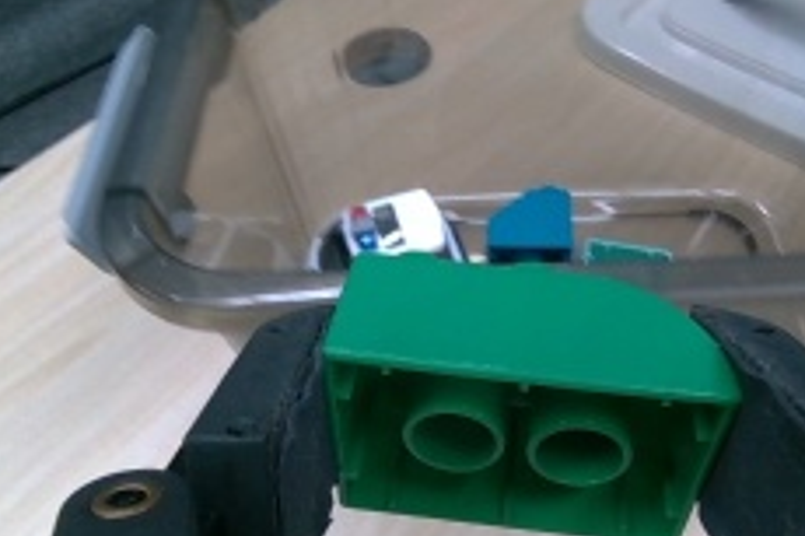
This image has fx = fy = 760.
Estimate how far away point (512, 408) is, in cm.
9.7
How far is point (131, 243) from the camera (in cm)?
16.8
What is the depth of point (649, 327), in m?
0.10
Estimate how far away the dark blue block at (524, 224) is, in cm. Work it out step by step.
Real size ≈ 3.2 cm
Edges: (488, 224), (572, 224)
Size in pixels = 572 - 488 = 84 px
Depth = focal length * real size / size in pixels = 760 * 3.2 / 84 = 29.0 cm
